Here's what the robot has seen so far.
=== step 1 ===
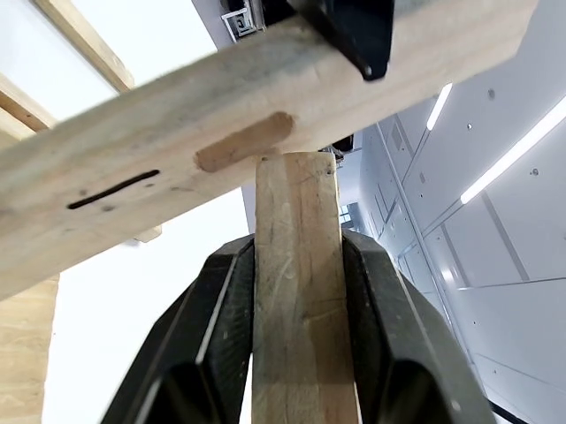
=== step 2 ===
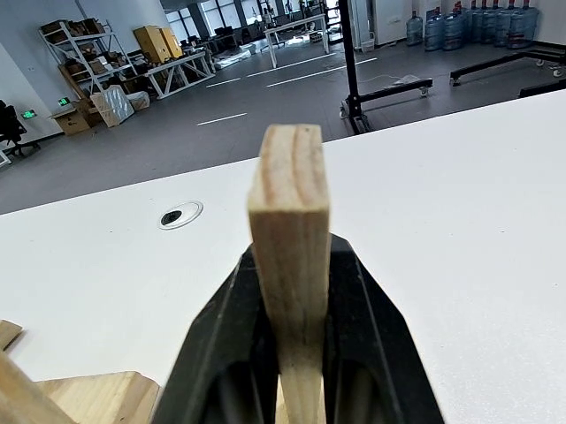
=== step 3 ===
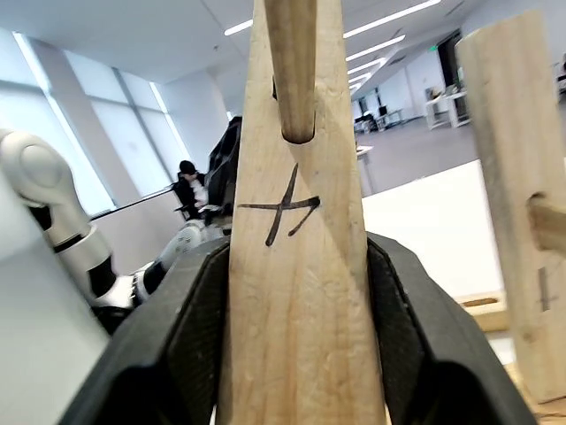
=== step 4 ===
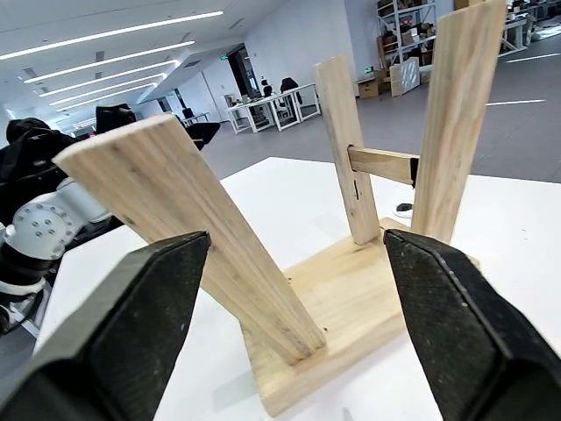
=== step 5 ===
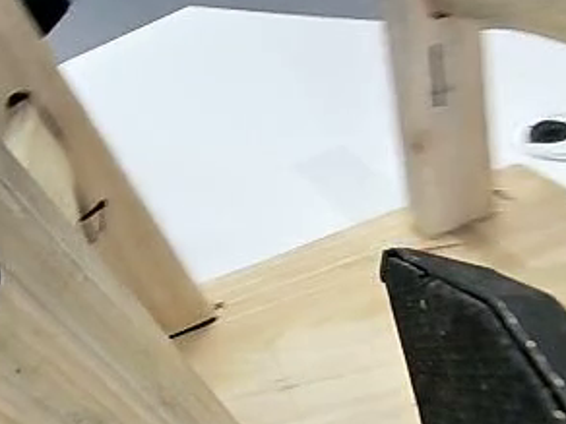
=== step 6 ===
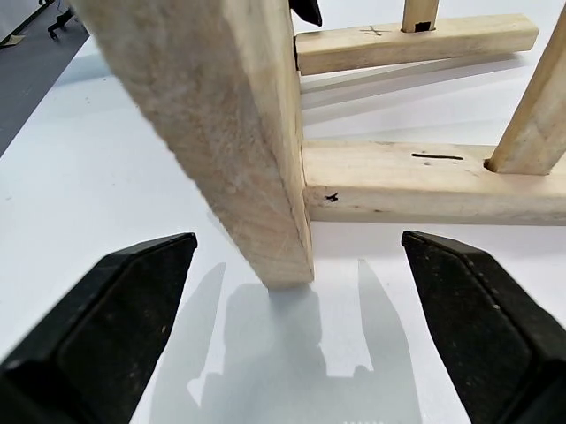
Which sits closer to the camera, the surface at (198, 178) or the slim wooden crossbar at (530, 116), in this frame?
The surface at (198, 178).
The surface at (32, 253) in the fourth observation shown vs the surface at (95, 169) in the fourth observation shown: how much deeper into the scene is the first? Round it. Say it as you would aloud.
Twenty centimetres.
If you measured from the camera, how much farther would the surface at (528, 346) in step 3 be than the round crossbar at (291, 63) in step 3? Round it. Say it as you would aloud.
Nine centimetres.
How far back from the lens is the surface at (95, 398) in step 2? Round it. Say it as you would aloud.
Sixteen centimetres.
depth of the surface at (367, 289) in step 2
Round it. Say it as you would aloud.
Six centimetres.
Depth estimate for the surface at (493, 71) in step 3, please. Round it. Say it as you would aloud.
Thirteen centimetres.
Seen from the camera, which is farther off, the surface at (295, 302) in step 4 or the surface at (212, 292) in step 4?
The surface at (295, 302) in step 4.
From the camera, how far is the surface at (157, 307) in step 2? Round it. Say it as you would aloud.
Twenty-four centimetres.
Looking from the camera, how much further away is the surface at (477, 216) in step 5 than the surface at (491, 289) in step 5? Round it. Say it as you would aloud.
Twenty centimetres.
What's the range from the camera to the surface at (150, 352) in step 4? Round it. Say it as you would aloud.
Six centimetres.
